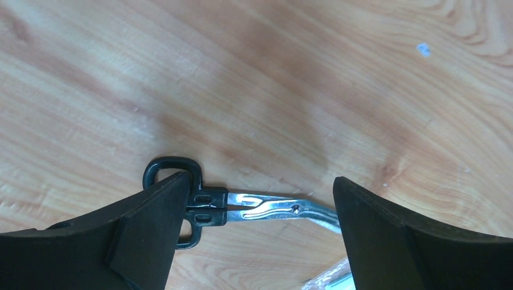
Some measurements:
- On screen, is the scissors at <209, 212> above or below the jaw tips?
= below
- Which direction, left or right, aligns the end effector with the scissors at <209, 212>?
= left
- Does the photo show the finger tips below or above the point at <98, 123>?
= below
